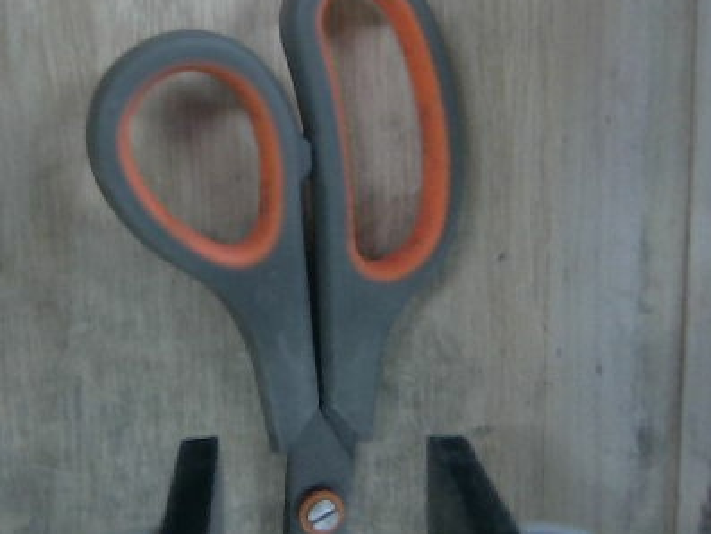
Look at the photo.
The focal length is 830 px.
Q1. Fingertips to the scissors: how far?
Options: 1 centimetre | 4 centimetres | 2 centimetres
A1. 4 centimetres

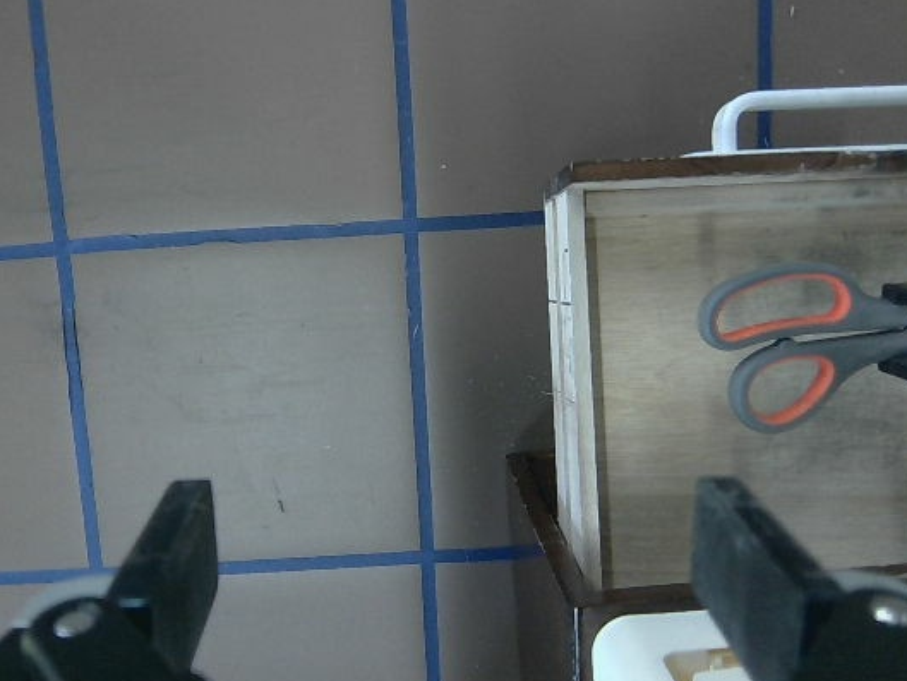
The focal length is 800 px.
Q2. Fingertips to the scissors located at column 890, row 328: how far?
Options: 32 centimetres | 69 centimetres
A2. 32 centimetres

